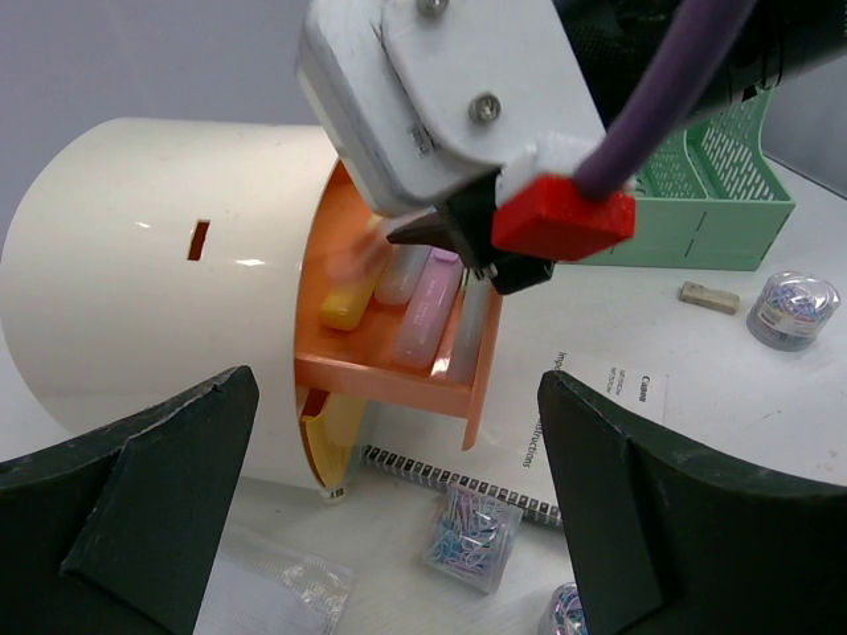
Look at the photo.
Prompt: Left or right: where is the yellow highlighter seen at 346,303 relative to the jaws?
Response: left

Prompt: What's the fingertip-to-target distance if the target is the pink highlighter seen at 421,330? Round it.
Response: about 0.13 m

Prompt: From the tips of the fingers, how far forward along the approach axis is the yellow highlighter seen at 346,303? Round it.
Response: about 0.11 m

